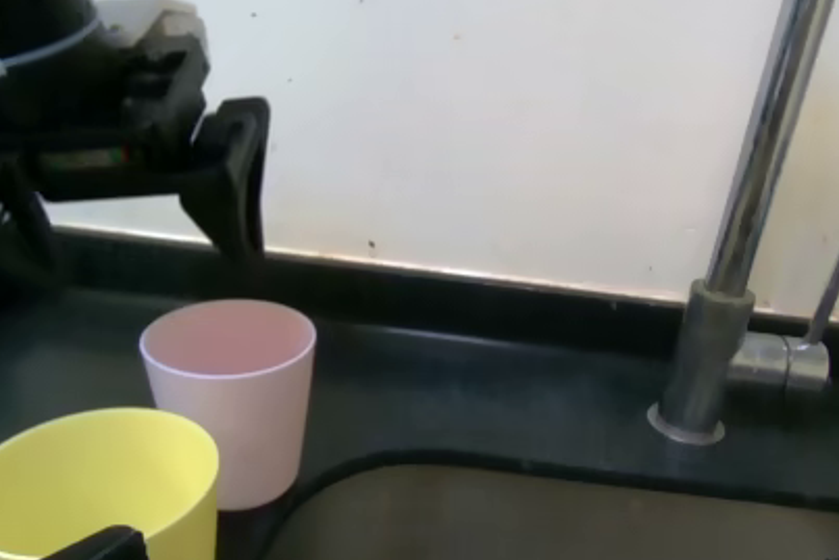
What's the grasp width for the pink cup at column 225, row 350? Measure in cm. Use a full sentence.
Answer:
In reality, the pink cup at column 225, row 350 is 6.6 centimeters wide.
Let me know the length of the pink cup at column 225, row 350. Measure in cm. Use a full sentence.
Answer:
Taking its longest dimension, the pink cup at column 225, row 350 measures about 10.3 centimeters.
Range to the pink cup at column 225, row 350? Measure in cm. Use a full sentence.
Answer:
The camera is separated from the pink cup at column 225, row 350 by 34.8 centimeters.
